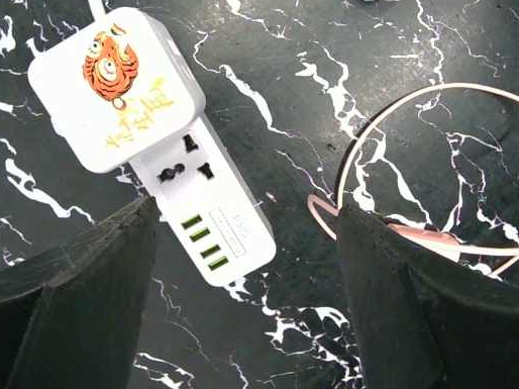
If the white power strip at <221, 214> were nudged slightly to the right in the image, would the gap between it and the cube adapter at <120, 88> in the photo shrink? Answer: no
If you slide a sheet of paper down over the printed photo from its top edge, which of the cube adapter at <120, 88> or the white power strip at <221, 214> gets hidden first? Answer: the cube adapter
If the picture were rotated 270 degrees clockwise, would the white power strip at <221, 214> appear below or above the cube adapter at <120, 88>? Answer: above
